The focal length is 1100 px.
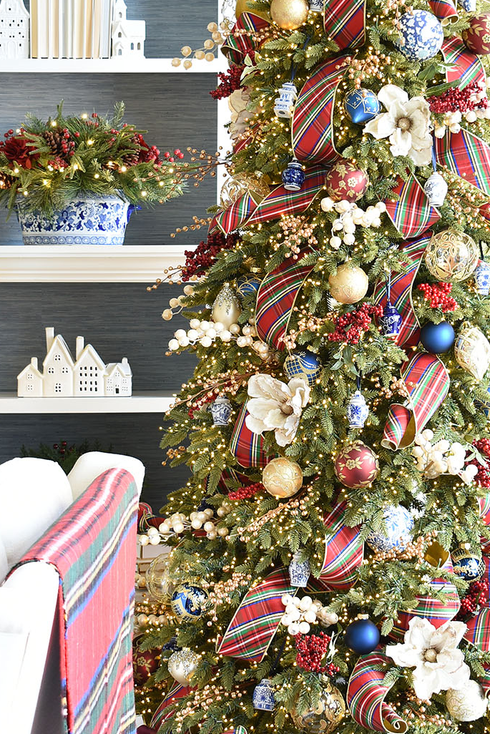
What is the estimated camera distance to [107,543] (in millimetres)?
1873

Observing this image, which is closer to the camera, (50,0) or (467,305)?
(467,305)

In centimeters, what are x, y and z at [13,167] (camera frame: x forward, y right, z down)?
(321, -68, -59)

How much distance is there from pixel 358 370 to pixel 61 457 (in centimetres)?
156

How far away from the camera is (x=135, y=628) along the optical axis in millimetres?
2685

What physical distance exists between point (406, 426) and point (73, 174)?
1406mm

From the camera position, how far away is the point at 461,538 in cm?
237

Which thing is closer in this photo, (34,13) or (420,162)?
(420,162)

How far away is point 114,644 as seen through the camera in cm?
199

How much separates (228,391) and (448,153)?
0.71 m

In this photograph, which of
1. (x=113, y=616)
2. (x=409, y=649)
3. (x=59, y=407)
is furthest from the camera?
(x=59, y=407)

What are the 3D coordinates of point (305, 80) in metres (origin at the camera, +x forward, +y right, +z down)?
(2.32, 0.13, -0.62)

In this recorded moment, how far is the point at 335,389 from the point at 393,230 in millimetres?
365

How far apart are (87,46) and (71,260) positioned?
2.25ft

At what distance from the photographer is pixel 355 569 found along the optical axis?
233 cm

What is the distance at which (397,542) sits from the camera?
2325 millimetres

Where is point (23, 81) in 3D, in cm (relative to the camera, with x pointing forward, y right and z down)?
(366, -75, -97)

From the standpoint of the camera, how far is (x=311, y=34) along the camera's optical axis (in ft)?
7.63

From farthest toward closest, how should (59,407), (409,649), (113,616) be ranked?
1. (59,407)
2. (409,649)
3. (113,616)

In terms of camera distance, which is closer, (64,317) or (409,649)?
(409,649)

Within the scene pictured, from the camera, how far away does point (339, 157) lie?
235 cm

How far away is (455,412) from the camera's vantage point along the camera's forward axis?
2.38 m

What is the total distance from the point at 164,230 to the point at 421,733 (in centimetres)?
191
